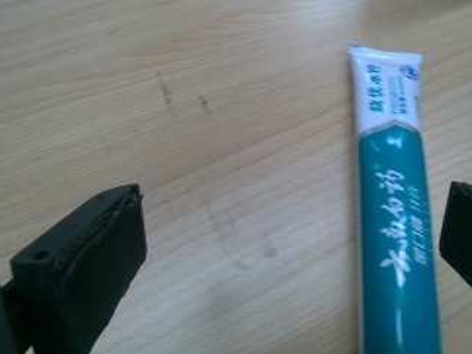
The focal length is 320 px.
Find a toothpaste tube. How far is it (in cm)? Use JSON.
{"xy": [391, 221], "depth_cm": 13.9}
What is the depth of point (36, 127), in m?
0.200
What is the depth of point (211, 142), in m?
0.189
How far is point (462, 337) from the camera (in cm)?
13.8
